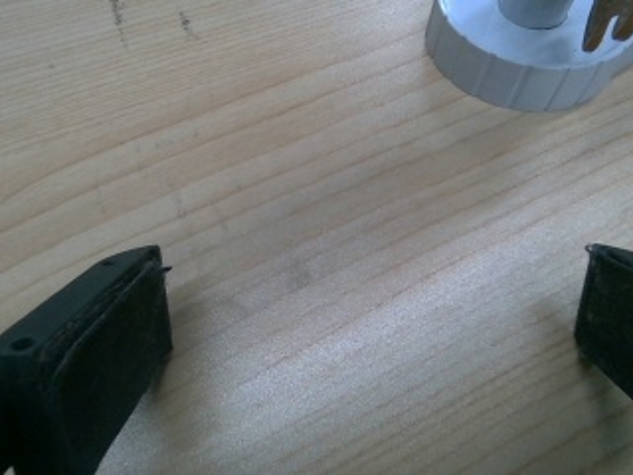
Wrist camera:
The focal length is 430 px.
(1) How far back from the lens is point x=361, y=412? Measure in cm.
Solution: Depth: 8.9 cm.
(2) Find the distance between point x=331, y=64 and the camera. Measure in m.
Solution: About 0.135 m from the camera.
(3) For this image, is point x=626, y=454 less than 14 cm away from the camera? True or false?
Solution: true
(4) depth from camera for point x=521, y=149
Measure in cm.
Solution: 11.8 cm from the camera.
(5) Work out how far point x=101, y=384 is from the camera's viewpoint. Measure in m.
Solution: It's about 0.065 m away.
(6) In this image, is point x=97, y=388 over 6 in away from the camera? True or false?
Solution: false
